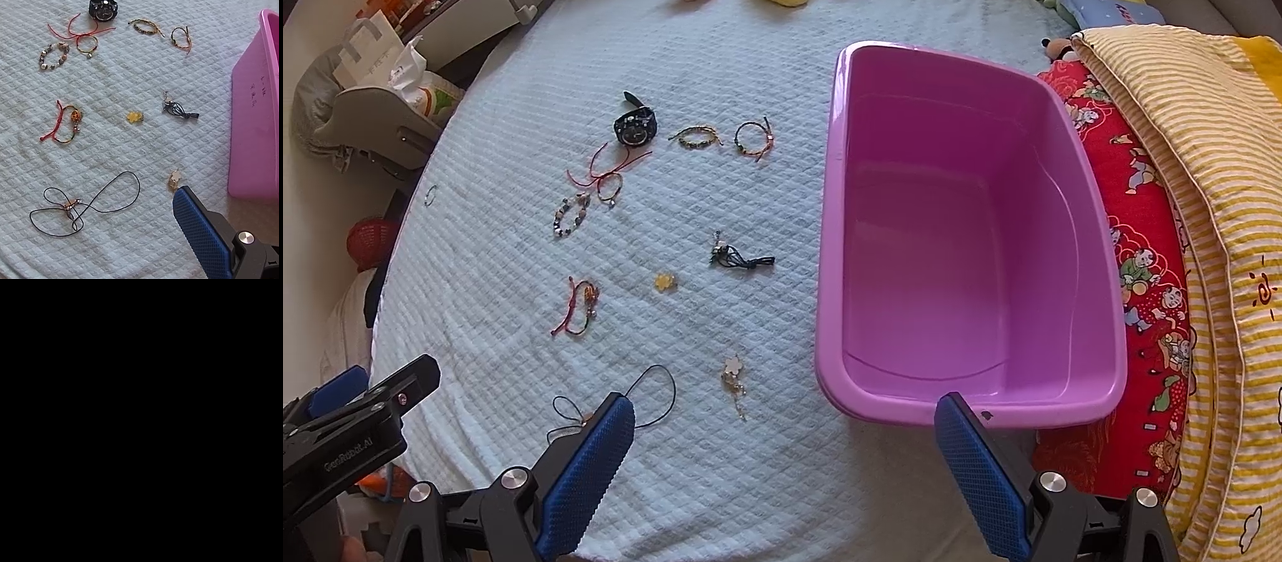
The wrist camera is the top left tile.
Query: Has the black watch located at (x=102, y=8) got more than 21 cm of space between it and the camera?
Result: Yes.
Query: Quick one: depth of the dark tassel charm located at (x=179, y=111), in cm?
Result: About 46.6 cm.
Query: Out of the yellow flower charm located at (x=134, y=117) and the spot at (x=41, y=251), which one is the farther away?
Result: The yellow flower charm located at (x=134, y=117).
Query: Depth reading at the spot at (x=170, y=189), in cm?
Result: About 42.8 cm.
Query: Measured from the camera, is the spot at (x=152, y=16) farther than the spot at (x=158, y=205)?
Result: Yes.
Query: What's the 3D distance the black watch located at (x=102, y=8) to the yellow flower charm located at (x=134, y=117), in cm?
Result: About 25.9 cm.
